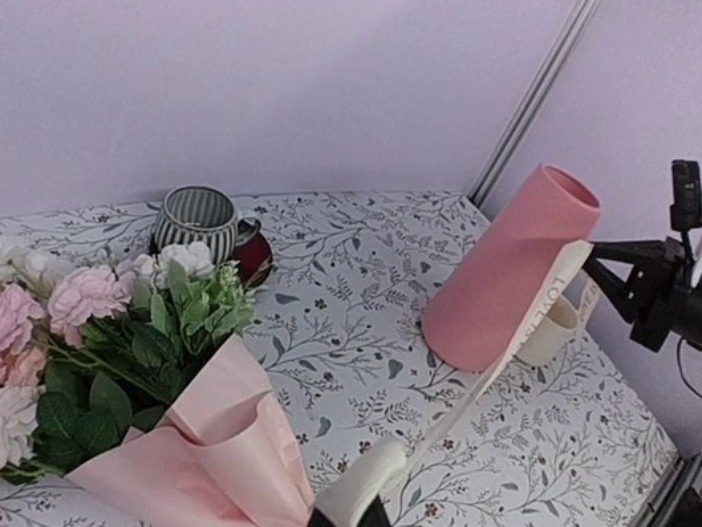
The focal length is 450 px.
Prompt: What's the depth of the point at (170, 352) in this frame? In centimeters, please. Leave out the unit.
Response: 35.0

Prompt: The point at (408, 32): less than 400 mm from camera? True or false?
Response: False.

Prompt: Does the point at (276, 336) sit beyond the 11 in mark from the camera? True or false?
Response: True.

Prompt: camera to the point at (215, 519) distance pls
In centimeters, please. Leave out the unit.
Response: 29.1

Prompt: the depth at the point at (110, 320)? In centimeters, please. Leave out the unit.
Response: 34.9

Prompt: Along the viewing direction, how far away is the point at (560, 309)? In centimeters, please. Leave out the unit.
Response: 64.9

